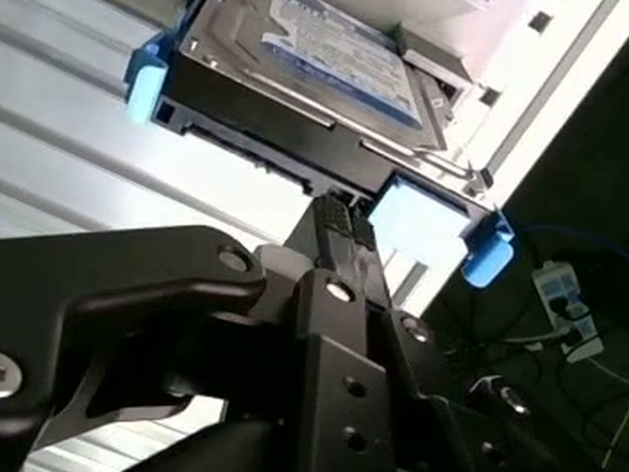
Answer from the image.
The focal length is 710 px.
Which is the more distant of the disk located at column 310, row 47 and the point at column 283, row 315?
the disk located at column 310, row 47
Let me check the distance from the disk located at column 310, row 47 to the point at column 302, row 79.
0.038 meters
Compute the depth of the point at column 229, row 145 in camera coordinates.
0.200 meters
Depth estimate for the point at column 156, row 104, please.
0.190 meters
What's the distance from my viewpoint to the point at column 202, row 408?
0.453 meters
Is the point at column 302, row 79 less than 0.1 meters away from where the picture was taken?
no
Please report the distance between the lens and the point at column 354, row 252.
0.154 meters
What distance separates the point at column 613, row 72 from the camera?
1.186 meters
